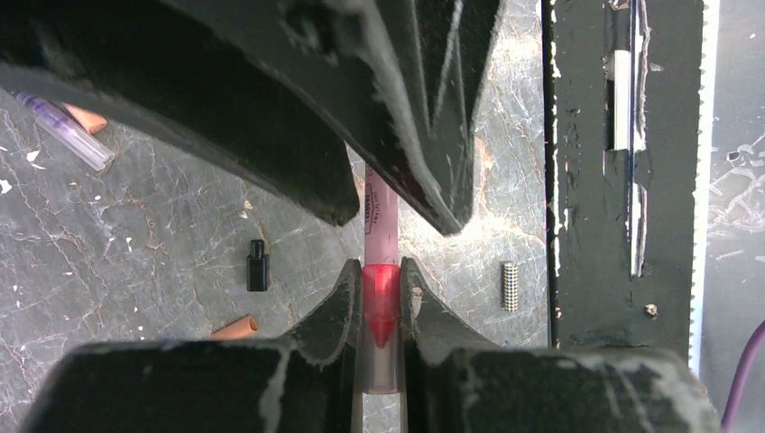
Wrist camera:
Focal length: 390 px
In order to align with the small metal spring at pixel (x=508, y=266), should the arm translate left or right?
Looks like right.
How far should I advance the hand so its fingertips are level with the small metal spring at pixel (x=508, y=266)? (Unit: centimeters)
The small metal spring at pixel (x=508, y=266): 7.3 centimeters.
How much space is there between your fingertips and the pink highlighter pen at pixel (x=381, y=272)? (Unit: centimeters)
I'd put it at 2.8 centimeters.
